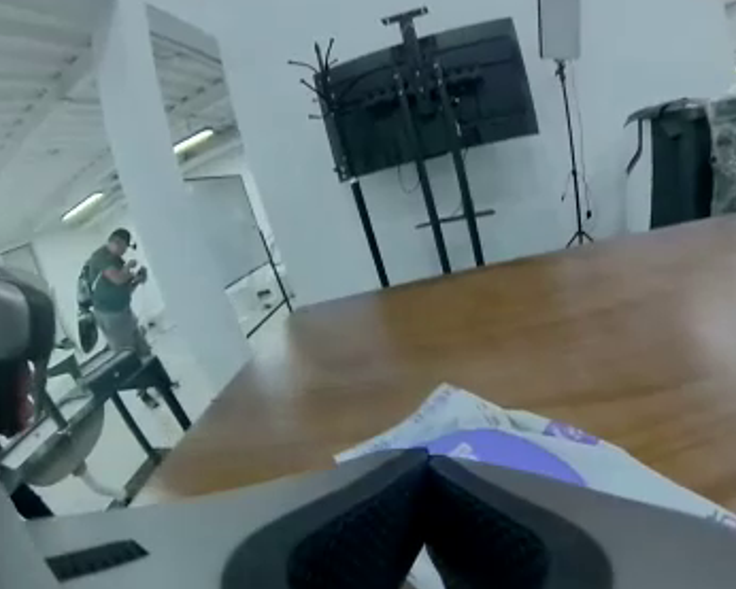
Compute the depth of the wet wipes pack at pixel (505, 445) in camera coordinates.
The camera is separated from the wet wipes pack at pixel (505, 445) by 0.15 m.
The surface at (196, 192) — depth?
The surface at (196, 192) appears at a camera distance of 2.41 m.
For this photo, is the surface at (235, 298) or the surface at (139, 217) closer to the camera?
Between the surface at (235, 298) and the surface at (139, 217), the one that comes first in depth is the surface at (139, 217).
